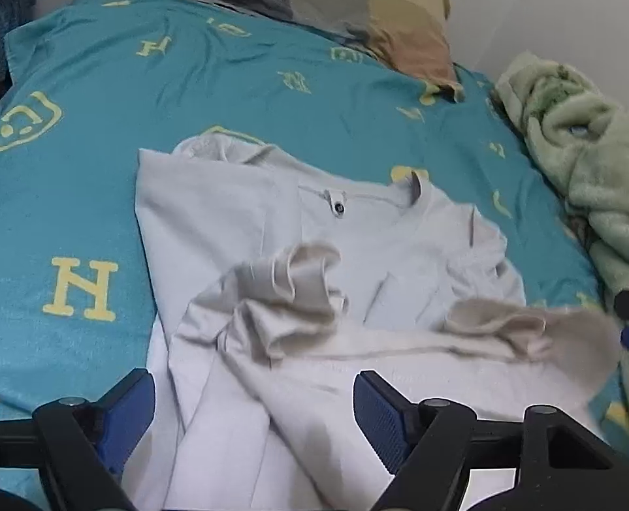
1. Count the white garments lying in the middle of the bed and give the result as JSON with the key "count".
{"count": 1}
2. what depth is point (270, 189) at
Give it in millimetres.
361 mm
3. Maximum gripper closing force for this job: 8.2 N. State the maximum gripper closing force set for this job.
The maximum gripper closing force is 8.2 N.
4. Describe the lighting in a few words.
Dim, soft indoor light.
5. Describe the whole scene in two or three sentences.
A white garment lies partly folded and rumpled on a teal sheet printed with yellow letters and drawings. A patterned pillow or cloth sits at the top, and a fluffy pale green blanket is bunched up on the right. Black gripper parts with blue pads reach in from the bottom edge.
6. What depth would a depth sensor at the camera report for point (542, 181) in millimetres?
823 mm
